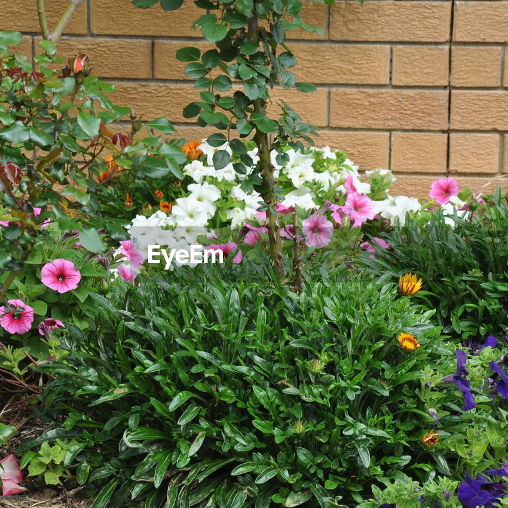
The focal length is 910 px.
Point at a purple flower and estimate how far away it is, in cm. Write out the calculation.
Location: (462, 380)
Edges: (456, 350), (468, 410)
Apparent size = √((468 - 456)² + (410 - 350)²) = 61 px
True size ≈ 7.3 cm
Depth = focal length · true size / apparent size = 910 · 7.3 / 61 = 108.9 cm
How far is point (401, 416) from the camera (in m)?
1.138
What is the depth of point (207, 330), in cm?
113.4
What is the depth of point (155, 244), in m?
1.458
